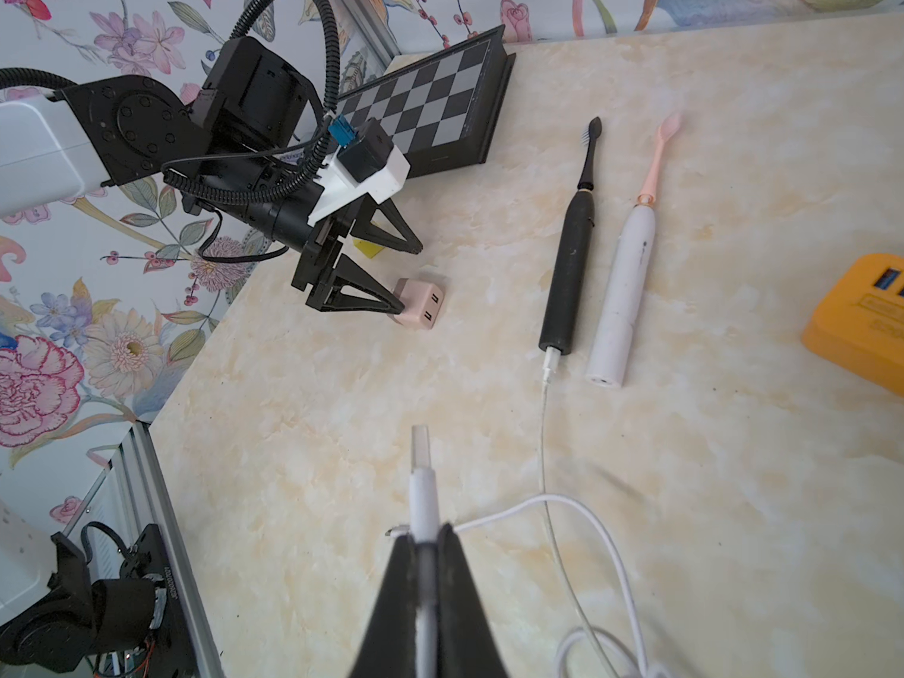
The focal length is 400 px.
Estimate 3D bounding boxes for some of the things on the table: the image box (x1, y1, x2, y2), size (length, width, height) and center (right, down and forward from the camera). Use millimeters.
- black electric toothbrush: [539, 117, 602, 356]; [212, 21, 22]; [109, -87, 344] mm

